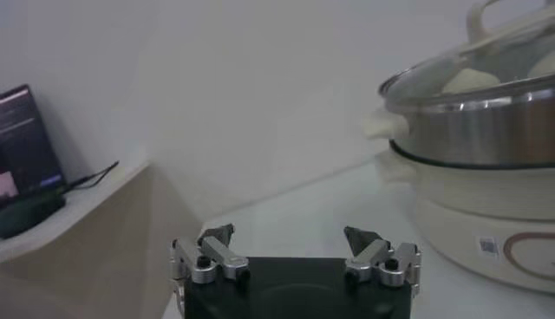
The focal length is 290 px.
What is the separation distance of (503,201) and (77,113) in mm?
788

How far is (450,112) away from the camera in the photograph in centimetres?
24.2

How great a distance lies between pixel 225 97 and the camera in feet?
2.106

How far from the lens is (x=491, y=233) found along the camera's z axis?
0.274 m

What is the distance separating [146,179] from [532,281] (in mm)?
722

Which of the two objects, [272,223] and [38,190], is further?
[38,190]

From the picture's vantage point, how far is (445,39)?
0.606m

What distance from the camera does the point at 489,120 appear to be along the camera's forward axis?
22.0 cm

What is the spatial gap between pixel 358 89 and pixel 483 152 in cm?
43.2

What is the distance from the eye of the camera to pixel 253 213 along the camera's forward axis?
2.194ft

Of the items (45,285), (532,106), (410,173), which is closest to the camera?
(532,106)

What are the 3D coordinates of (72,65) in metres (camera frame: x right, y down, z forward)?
(-0.452, -0.209, 0.617)

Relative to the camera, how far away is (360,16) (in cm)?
59.1

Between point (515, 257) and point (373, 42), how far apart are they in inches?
19.02

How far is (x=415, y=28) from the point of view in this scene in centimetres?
59.8

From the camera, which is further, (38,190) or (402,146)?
(38,190)

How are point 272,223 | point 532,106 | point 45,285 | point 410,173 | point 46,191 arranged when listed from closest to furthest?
point 532,106 < point 410,173 < point 272,223 < point 46,191 < point 45,285

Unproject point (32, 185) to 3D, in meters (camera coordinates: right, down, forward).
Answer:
(-0.556, 0.054, 0.637)

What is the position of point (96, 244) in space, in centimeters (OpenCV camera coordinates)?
(-49.4, 22.7, 76.6)

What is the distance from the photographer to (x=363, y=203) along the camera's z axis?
54.0 centimetres

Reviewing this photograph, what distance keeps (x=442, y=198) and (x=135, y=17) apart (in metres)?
0.648

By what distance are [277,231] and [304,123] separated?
25.5 centimetres

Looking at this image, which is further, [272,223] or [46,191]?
[46,191]
